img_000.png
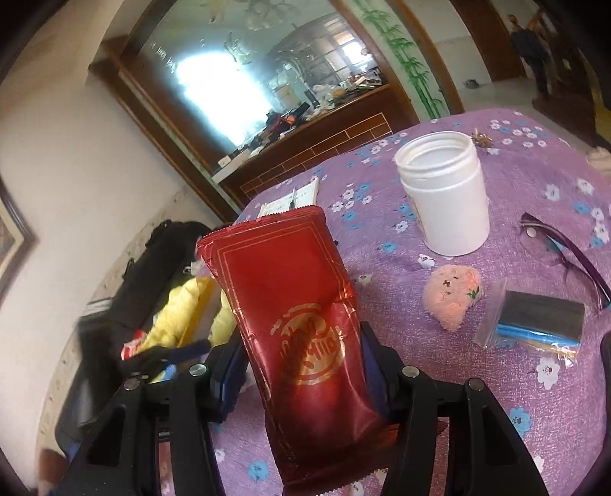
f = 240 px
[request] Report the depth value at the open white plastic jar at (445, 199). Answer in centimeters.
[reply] 16.9
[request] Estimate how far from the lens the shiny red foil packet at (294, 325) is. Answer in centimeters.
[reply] 9.5
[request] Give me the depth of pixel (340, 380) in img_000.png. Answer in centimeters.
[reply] 9.2
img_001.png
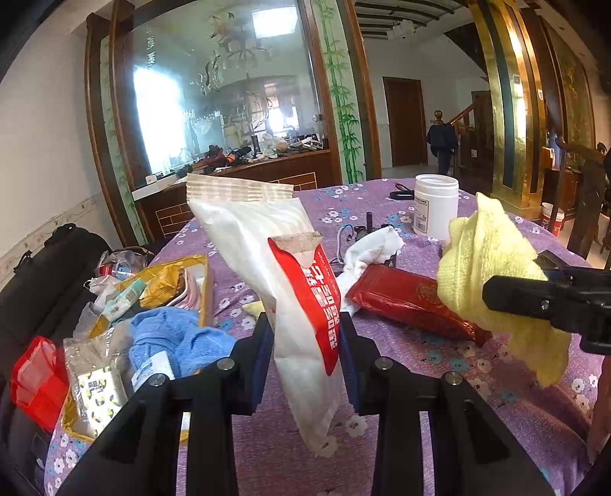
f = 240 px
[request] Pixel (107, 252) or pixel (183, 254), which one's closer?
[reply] pixel (183, 254)
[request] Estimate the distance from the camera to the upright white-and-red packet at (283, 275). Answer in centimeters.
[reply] 8.7
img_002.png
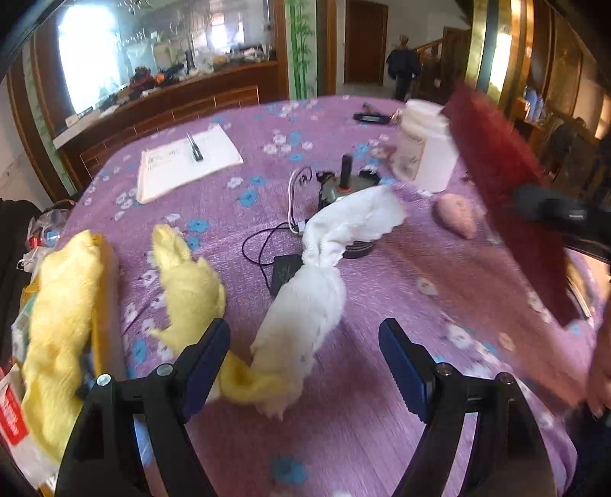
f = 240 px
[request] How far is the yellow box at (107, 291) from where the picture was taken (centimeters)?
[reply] 16.1
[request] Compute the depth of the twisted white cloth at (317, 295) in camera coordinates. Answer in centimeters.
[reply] 14.6
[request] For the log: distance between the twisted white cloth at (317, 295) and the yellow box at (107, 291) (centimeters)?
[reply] 19.4
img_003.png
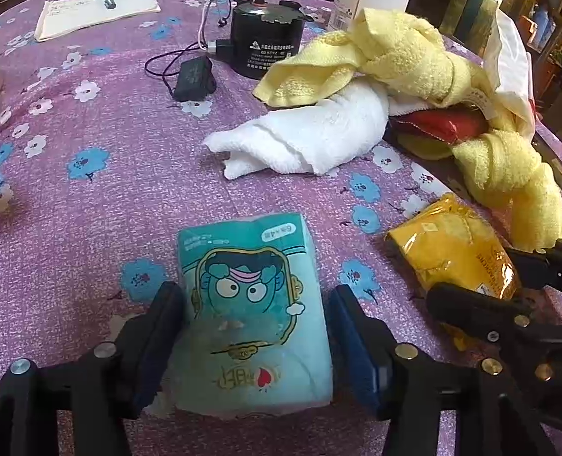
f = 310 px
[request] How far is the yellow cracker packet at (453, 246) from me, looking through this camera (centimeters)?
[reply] 13.2
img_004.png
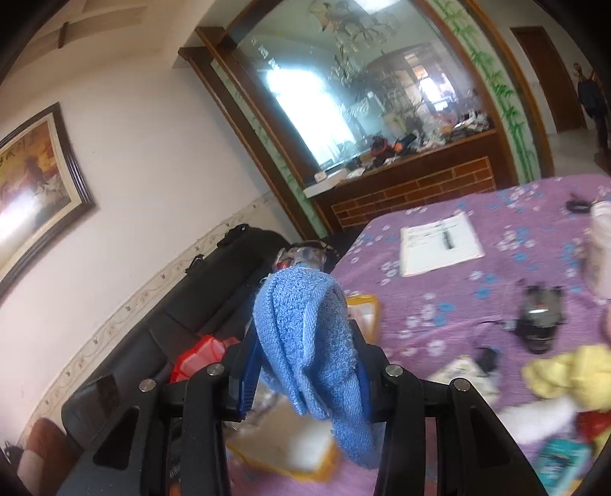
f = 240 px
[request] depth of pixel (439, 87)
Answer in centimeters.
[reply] 78.7
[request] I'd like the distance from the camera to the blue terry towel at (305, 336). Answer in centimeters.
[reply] 8.8
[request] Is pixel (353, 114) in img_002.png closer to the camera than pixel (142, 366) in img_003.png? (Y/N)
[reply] N.
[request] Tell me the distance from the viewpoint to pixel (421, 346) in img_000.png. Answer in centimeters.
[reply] 17.4
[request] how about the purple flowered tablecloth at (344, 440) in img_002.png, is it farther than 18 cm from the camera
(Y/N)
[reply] N.
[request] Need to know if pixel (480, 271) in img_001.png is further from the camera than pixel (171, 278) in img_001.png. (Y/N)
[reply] N.
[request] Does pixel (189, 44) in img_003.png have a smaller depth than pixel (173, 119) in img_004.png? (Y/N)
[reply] Y.
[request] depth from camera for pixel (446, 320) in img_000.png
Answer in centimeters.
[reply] 16.1
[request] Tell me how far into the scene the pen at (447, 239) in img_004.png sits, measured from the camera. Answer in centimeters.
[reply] 43.9
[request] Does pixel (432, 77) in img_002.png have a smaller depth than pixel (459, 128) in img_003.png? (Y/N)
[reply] N.
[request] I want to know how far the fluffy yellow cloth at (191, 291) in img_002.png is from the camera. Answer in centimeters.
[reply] 14.5
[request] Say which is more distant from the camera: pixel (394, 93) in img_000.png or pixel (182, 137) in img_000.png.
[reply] pixel (182, 137) in img_000.png
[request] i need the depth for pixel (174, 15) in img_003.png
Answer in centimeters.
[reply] 29.3
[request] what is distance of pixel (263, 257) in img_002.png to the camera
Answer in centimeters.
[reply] 21.4
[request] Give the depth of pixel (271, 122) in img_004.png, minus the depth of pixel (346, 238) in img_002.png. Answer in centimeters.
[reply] 118.0
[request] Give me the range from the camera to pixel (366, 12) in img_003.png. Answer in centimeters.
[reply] 13.6
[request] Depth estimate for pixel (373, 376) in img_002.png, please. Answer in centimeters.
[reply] 14.6
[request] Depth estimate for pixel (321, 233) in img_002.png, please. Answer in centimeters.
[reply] 16.4
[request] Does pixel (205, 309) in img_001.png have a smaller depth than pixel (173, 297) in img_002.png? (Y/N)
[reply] N.
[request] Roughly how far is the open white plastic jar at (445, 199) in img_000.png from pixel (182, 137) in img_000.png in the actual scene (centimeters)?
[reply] 161.8
